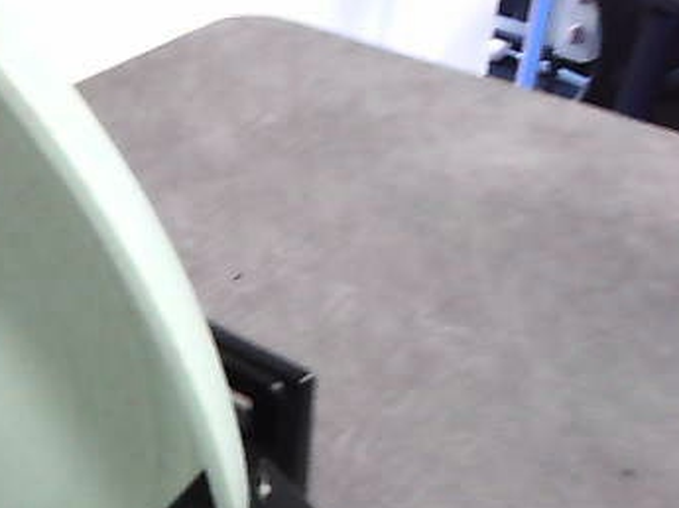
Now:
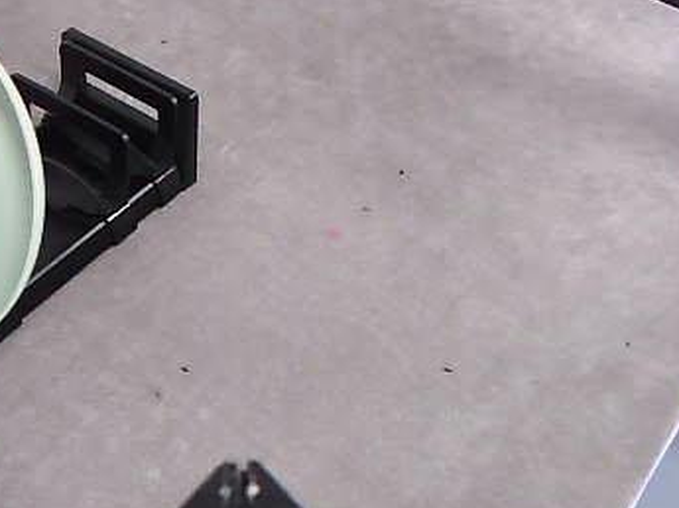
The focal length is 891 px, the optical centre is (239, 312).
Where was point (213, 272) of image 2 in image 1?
out of view
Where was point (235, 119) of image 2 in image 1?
[351, 389]
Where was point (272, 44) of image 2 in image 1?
[388, 275]
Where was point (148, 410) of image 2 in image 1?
out of view
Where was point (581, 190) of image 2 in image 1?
out of view
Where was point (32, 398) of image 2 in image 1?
out of view
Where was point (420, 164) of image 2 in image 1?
[650, 457]
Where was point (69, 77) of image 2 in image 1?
hidden
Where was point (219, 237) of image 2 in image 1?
out of view
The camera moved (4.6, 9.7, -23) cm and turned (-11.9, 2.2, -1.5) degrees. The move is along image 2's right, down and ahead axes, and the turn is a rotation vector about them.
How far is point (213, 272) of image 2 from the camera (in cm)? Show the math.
Match in image 1: out of view, so can't triangulate
Estimated depth ≈ 60.5 cm
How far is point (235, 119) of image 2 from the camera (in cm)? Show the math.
Match in image 1: (351, 389)
Lens distortion: small
With the camera's turn undone = (351, 389) rotated by (11.9, -2.2, 1.5) degrees = (317, 206)
Disparity in y = 206 - 119 = 87 px
Pixels from centre = 206 - 312 = -106 px
Depth = (focal length * move down - pixels from centre * move ahead) / disparity = (891 * 9.7 - (-106) * (-23)) / 87 = (8642.7 - 2438) / 87 = 6204.7 / 87 = 71.3 cm
